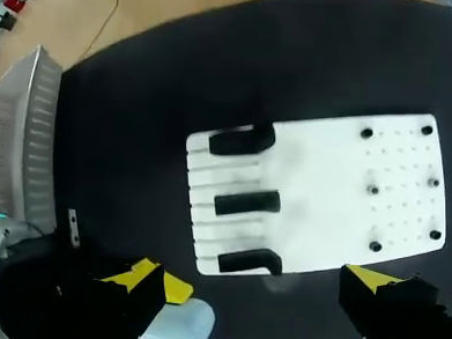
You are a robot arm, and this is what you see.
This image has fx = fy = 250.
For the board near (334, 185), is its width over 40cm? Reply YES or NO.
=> NO
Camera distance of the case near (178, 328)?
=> Roughly 11cm from the viewpoint.
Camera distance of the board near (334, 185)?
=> Around 25cm.
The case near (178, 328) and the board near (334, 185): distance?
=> About 20cm, straight-line.
